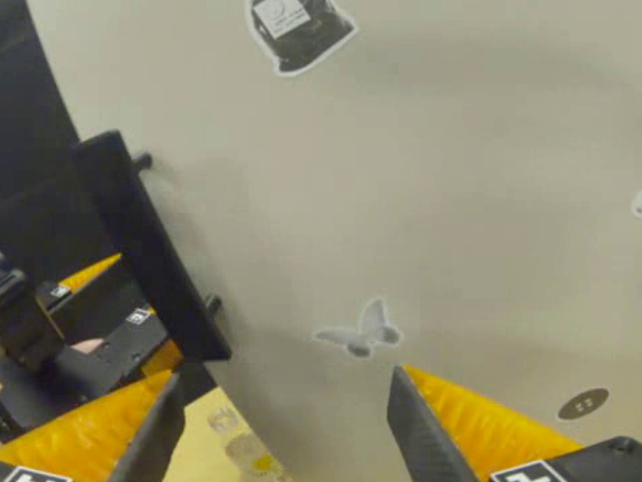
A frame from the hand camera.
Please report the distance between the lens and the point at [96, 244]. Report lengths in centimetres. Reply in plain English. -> The point at [96, 244] has a depth from the camera of 82.8 cm.
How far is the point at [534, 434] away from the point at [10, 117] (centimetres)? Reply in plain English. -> The distance separating the point at [534, 434] and the point at [10, 117] is roughly 105.5 cm.
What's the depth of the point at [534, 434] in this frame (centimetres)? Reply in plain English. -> The point at [534, 434] lies at roughly 9.6 cm from the camera.
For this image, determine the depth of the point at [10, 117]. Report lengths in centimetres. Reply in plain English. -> The point at [10, 117] is at a depth of 74.0 cm.
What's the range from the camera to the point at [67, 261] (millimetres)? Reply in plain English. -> The point at [67, 261] lies at roughly 866 mm from the camera.
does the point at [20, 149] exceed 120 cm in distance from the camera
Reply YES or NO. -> NO
